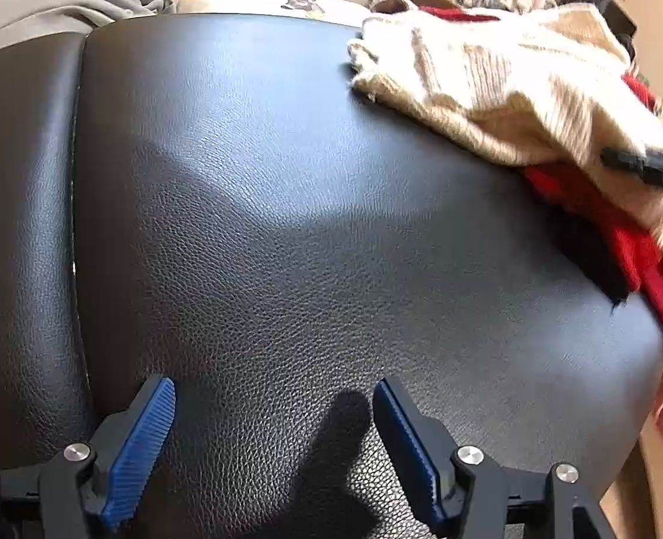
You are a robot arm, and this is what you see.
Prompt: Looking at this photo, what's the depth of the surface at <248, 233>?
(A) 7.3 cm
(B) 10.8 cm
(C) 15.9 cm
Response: (C)

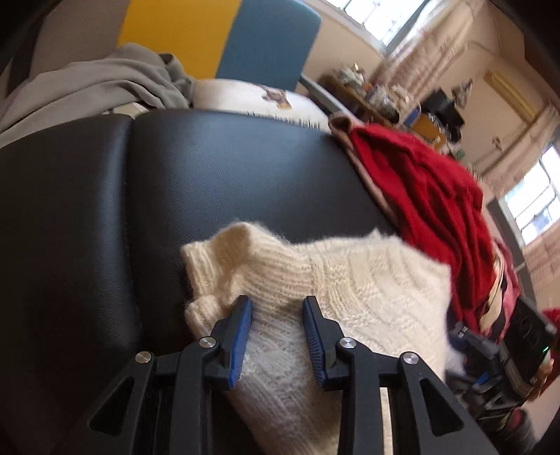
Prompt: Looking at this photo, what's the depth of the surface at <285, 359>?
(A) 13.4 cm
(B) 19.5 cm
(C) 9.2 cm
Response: (C)

